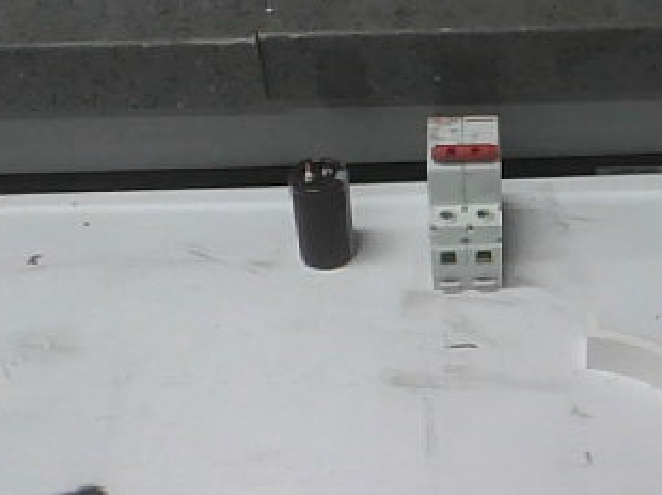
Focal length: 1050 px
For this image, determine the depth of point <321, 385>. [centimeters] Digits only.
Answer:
48.2
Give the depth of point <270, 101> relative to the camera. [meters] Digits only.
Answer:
0.564
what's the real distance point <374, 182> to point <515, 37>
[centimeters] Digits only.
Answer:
12.8
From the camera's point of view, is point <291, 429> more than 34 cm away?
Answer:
Yes
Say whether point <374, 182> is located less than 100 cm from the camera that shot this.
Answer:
Yes
